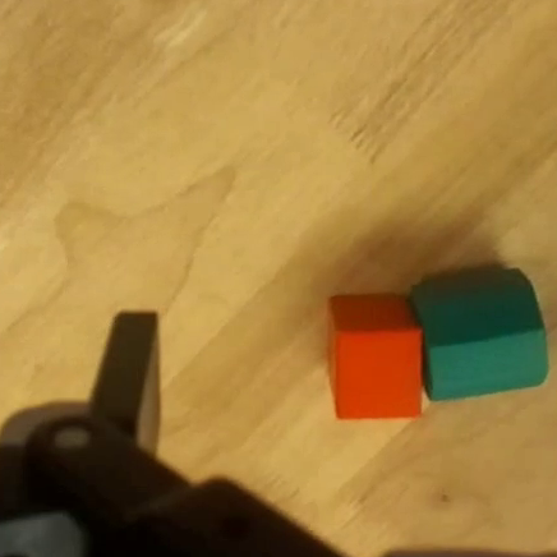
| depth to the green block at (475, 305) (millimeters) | 304 |
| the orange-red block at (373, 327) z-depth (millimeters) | 302 |
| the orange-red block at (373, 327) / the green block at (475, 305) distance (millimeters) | 34 |
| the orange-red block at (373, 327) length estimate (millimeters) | 42 |
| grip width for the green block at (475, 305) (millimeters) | 38 |
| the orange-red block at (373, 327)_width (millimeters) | 29 |
